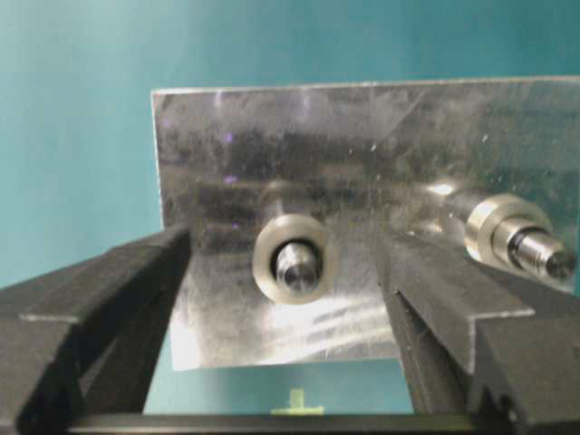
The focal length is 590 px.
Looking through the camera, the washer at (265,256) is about 18 cm away.
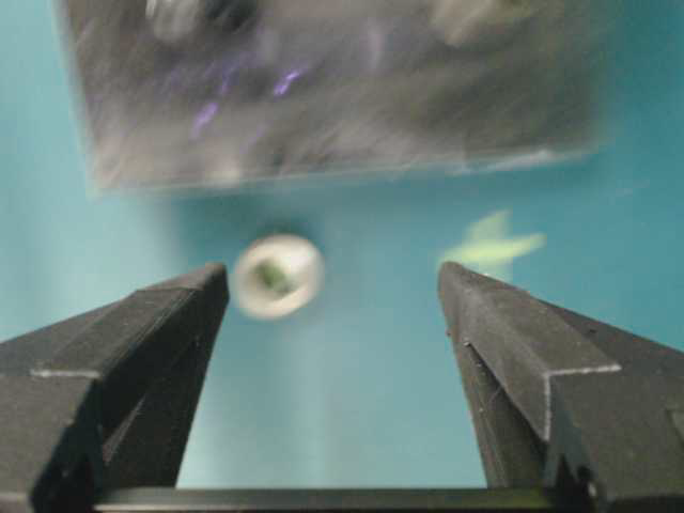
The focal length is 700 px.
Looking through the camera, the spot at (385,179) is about 22 cm away.
